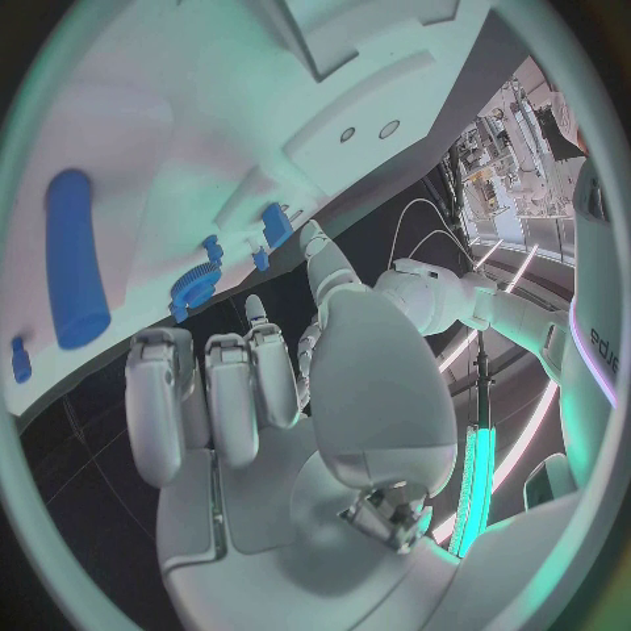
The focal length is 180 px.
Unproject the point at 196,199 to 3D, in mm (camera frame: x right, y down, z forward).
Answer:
(-67, -56, 85)

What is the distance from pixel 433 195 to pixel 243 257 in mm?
691

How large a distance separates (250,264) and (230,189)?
0.653 feet

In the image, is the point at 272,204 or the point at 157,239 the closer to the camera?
the point at 157,239

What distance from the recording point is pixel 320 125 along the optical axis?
0.276 ft

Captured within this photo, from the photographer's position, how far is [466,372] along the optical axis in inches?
92.19

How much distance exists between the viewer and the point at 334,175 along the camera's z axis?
15.3cm

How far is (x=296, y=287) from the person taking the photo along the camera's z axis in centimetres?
95.6

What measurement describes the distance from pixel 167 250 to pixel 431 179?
0.811 m

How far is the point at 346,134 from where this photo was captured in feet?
0.327

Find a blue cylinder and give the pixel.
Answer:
(74,258)

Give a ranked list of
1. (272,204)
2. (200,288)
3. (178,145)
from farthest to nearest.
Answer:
(200,288)
(272,204)
(178,145)

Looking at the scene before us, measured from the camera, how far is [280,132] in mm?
80

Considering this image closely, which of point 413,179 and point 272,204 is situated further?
point 413,179

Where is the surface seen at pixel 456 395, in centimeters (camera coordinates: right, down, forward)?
(272.3, 117.1, 246.8)

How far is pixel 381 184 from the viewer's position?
1.002 ft

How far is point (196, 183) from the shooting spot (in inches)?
2.95

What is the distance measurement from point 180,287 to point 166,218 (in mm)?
92
